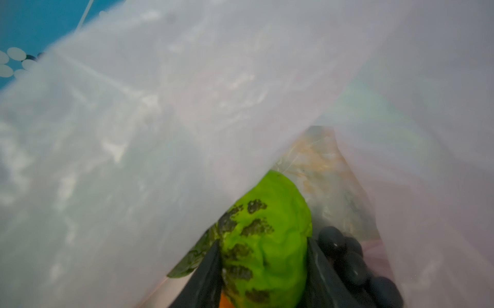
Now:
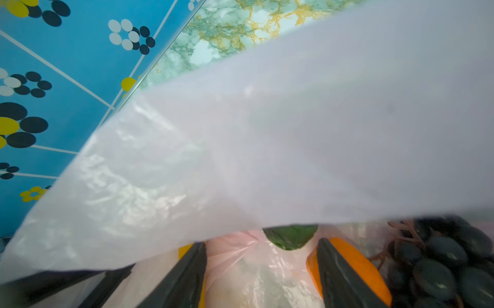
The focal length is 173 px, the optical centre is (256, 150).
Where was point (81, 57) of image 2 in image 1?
out of view
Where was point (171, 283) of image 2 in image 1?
on the gripper
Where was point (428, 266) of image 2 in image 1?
moved
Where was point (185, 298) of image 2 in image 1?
on the gripper
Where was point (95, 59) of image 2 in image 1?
out of view
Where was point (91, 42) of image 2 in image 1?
out of view
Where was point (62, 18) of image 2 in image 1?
out of view
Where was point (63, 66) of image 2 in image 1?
out of view
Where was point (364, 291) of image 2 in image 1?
on the gripper
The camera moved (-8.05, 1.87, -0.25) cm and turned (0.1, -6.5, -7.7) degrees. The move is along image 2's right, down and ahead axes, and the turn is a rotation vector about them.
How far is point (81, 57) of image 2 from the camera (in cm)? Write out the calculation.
In image 1: out of view, so can't triangulate
Depth ≈ 27.6 cm
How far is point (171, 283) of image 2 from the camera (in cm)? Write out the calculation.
In image 1: it moves with the camera, so can't triangulate
Depth ≈ 6.5 cm
